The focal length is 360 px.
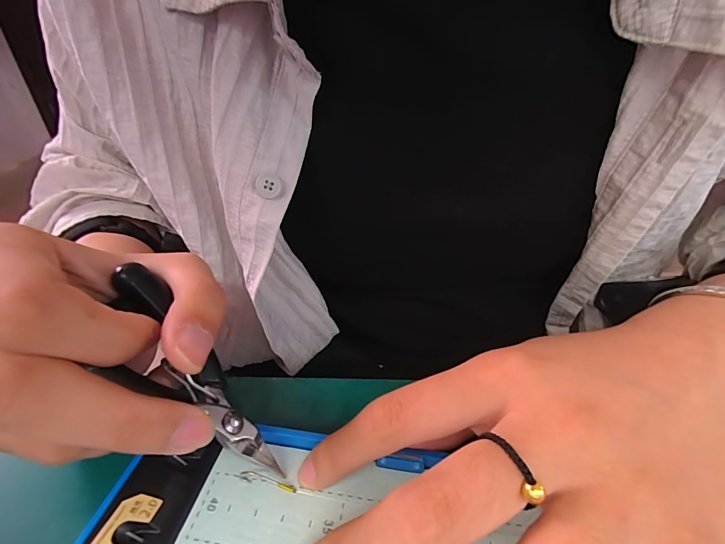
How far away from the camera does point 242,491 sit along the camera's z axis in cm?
13.5

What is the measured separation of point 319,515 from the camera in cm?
12.9

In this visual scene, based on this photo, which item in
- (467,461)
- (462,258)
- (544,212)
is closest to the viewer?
(467,461)

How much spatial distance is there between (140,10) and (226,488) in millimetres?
230

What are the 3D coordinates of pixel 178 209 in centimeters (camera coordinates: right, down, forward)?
(-10.3, -3.5, 20.2)

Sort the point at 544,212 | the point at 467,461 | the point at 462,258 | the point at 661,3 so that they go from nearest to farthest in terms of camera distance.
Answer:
the point at 467,461 < the point at 661,3 < the point at 544,212 < the point at 462,258

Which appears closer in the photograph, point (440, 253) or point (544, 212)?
point (544, 212)

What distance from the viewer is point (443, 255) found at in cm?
27.9

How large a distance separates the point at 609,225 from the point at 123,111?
0.257 meters

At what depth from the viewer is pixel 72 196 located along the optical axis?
0.258 meters

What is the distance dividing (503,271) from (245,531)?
218 millimetres

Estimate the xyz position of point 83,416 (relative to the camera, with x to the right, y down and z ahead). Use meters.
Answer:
(-0.072, 0.037, 0.094)

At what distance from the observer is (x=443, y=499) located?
90mm

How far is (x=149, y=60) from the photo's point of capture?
0.638 feet

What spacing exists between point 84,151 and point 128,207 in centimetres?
6.8

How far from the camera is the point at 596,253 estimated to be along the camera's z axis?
19.9 centimetres

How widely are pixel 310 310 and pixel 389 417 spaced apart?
5.45 inches

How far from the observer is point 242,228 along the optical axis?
0.617 feet

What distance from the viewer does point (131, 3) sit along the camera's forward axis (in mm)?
184

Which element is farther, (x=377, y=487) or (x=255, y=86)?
(x=255, y=86)

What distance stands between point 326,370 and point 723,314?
0.223m

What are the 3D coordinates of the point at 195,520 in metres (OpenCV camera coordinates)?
(-0.059, 0.087, 0.127)
